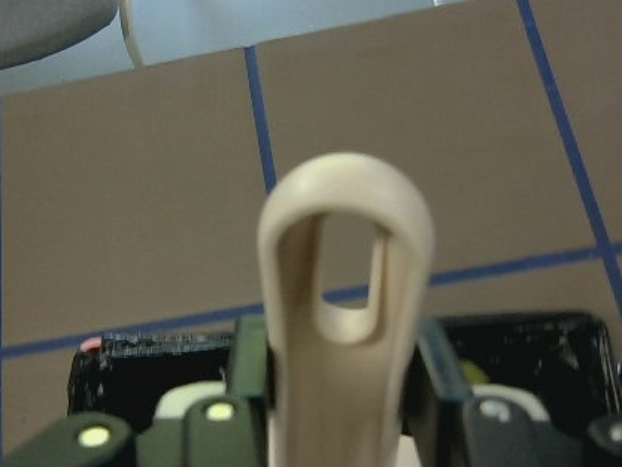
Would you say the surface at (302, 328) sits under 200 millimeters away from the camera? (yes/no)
Yes
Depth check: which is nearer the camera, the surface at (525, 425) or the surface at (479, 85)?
The surface at (525, 425)
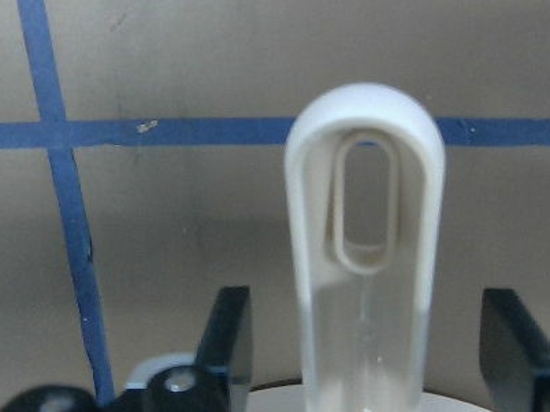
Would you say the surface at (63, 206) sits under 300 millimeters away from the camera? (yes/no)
Yes
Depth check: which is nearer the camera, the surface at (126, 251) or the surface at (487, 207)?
The surface at (487, 207)
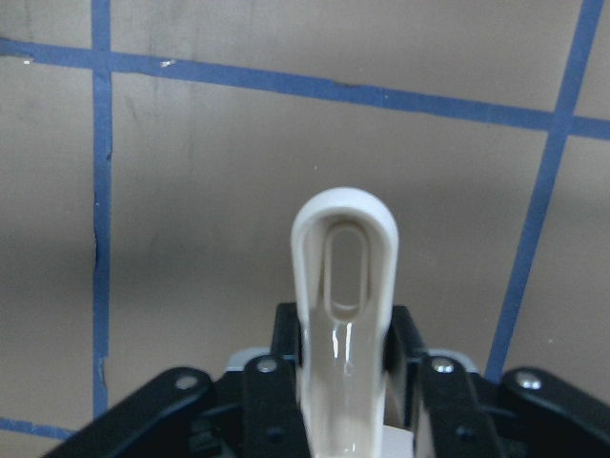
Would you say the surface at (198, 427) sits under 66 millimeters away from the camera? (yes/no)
No
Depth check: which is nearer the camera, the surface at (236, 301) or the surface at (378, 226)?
The surface at (378, 226)
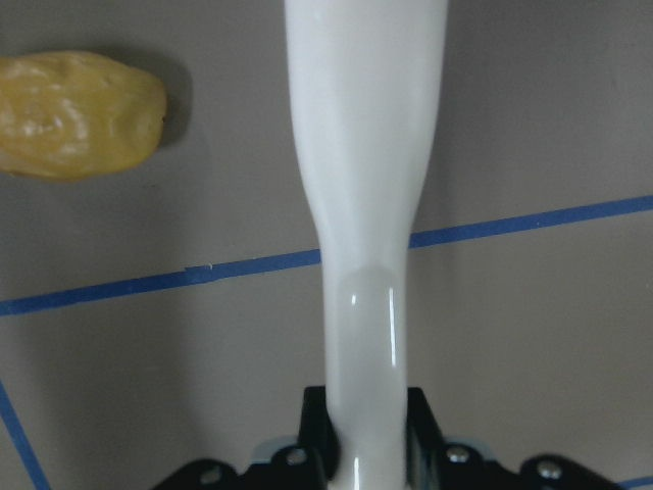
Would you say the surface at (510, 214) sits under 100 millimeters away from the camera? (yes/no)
No
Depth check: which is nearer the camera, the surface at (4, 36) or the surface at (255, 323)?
The surface at (4, 36)
